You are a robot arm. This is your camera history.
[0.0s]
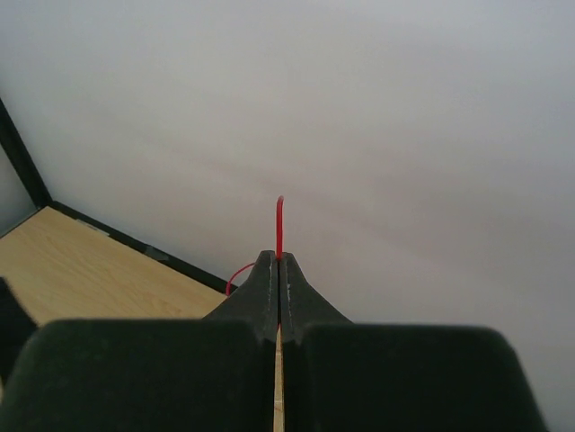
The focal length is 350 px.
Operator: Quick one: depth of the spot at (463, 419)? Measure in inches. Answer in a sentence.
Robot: Looking through the camera, the spot at (463, 419) is about 1.1 in away.
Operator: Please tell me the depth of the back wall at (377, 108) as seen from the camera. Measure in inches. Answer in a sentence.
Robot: The camera is separated from the back wall at (377, 108) by 14.2 in.
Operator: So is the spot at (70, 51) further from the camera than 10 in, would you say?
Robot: Yes
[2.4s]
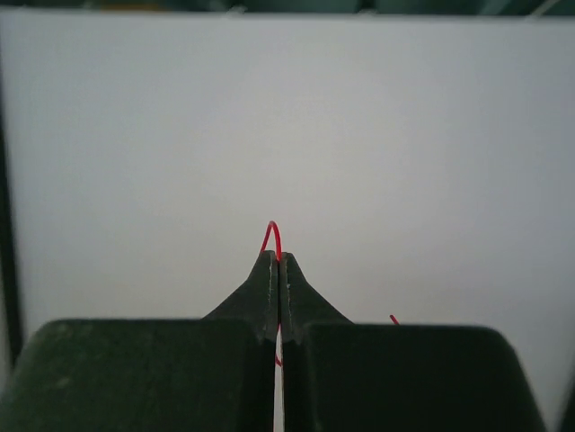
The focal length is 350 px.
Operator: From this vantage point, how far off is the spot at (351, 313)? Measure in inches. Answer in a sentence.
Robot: The spot at (351, 313) sits 26.0 in from the camera.
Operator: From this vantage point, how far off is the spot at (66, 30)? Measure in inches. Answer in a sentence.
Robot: Judging by eye, the spot at (66, 30) is 25.7 in from the camera.
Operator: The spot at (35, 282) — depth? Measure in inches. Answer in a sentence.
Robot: Along the camera's viewing axis, the spot at (35, 282) is 33.4 in out.
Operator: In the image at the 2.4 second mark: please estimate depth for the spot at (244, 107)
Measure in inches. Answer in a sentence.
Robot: The distance from the camera to the spot at (244, 107) is 24.2 in.
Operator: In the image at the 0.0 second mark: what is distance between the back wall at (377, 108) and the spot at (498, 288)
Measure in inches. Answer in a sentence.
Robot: The segment joining the back wall at (377, 108) and the spot at (498, 288) has a length of 11.1 in.
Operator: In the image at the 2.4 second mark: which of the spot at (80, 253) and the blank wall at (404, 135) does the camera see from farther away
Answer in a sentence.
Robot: Of the two, the spot at (80, 253) and the blank wall at (404, 135), the farther is the spot at (80, 253).
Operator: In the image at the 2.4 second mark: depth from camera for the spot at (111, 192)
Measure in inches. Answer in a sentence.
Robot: Looking through the camera, the spot at (111, 192) is about 28.6 in away.
